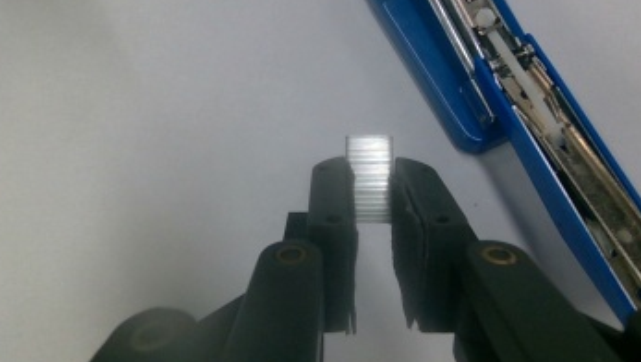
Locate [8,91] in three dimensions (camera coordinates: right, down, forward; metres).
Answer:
(-0.158, -0.046, 0.206)

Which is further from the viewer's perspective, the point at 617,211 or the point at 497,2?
the point at 497,2

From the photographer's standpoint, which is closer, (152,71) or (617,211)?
(617,211)

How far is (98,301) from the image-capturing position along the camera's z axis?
0.179 metres

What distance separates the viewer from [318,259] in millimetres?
70

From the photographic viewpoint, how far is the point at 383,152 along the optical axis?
3.94 inches

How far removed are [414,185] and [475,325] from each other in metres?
0.033

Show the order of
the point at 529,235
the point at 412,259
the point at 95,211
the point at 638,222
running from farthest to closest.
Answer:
the point at 95,211 → the point at 529,235 → the point at 638,222 → the point at 412,259

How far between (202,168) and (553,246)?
0.157 m

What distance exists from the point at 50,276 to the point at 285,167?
0.377 ft

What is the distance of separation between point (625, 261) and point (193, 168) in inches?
6.80

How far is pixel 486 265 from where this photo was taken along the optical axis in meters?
0.066

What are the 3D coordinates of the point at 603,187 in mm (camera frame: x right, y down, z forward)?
(98, 2, 135)

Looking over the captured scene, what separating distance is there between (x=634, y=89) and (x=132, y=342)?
21.7 cm

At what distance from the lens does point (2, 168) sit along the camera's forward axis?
0.647 ft

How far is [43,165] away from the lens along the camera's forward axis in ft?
0.642

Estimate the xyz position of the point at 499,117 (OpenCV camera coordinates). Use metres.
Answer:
(0.072, -0.025, 0.156)

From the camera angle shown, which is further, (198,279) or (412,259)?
(198,279)

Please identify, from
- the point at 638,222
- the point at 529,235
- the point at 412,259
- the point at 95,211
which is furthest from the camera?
the point at 95,211

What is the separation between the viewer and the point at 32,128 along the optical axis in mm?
200

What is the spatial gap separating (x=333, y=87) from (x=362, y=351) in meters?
0.117

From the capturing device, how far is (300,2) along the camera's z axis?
0.201m

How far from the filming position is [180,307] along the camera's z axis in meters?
0.175
